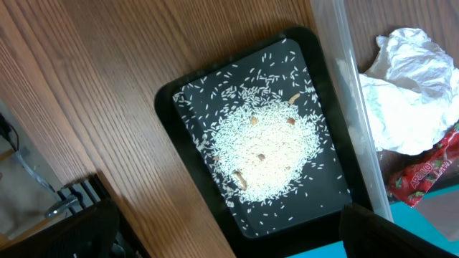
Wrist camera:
If the gripper were to line up with the black tray at (325, 188), would it shift left or right?
Right
Could you estimate how far the red snack wrapper at (412, 181) is from the fingertips of the gripper? Measure in cm.
27.8 cm
Compute the distance along the gripper's forward axis from the finger tips to the black tray at (325, 188). Measure in cm.
18.4 cm
